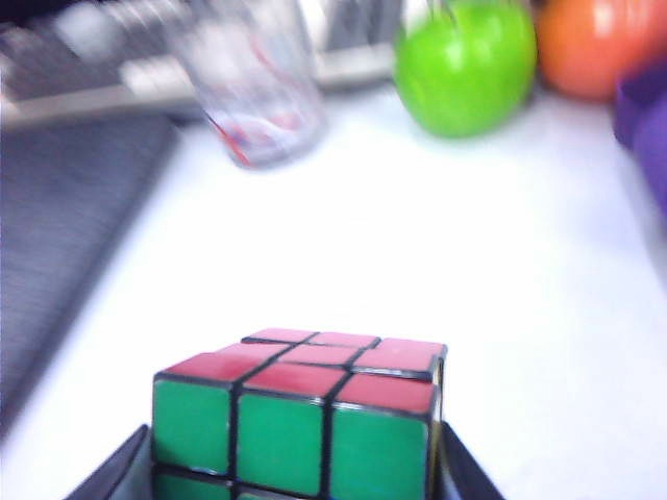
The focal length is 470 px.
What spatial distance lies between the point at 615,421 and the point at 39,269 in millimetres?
291

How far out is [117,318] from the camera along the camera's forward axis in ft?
0.85

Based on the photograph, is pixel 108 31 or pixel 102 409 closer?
pixel 102 409

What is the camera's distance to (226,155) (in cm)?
34.9

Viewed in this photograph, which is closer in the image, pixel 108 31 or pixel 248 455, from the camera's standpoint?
pixel 248 455

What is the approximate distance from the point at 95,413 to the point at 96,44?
1.137 feet

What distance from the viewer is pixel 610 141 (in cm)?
27.4

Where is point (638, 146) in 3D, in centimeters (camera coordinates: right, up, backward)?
(12.2, 4.2, -19.4)

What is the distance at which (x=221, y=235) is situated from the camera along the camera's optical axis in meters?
0.29

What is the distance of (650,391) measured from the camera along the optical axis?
175 millimetres

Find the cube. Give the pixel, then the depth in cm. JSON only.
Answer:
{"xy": [302, 416], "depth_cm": 8.9}

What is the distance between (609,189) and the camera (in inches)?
9.81

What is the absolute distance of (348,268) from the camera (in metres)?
0.25

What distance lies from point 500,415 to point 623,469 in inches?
1.65

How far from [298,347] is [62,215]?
246mm

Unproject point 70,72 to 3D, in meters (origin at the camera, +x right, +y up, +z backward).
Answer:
(-0.235, 0.154, -0.416)

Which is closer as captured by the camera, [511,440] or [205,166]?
[511,440]

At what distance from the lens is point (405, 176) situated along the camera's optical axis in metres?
0.29
